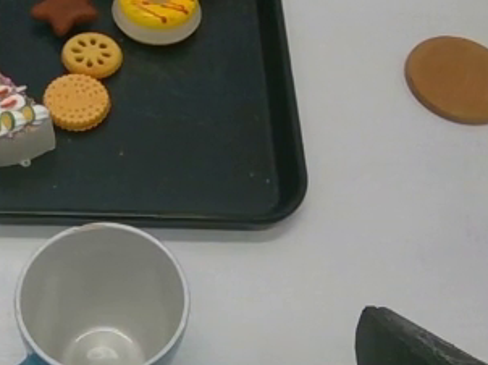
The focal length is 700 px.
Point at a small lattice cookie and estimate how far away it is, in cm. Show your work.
Pixel: (92, 54)
Endpoints: (64, 48), (122, 61)
Size in the image = √((122 - 64)² + (61 - 48)²) = 59 px
Actual size ≈ 4.5 cm
Depth = focal length × actual size / size in the image = 700 × 4.5 / 59 = 53.4 cm
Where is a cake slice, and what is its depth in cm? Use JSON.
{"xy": [13, 120], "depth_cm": 45.7}
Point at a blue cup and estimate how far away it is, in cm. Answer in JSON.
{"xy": [100, 314], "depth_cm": 41.0}
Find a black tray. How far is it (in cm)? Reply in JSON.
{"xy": [288, 88], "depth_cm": 52.0}
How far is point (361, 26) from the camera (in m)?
0.59
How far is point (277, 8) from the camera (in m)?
0.56
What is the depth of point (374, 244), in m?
0.48
